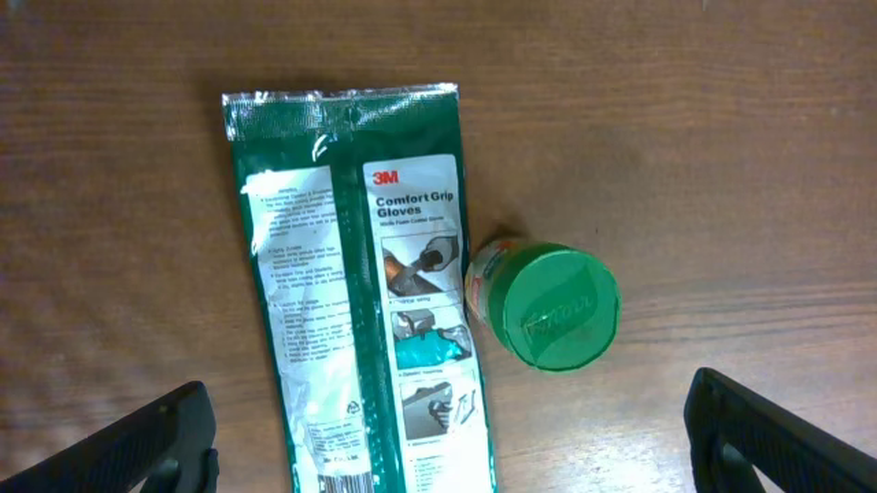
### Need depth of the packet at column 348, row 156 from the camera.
Approx. 272 mm.

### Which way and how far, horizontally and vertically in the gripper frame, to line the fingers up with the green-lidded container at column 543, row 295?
53 mm right, 49 mm down.

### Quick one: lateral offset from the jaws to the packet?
55 mm left.

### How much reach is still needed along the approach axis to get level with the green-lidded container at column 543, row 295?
Approx. 121 mm.

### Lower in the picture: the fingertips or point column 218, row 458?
Point column 218, row 458.

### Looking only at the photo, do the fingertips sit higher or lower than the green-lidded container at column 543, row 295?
Lower.

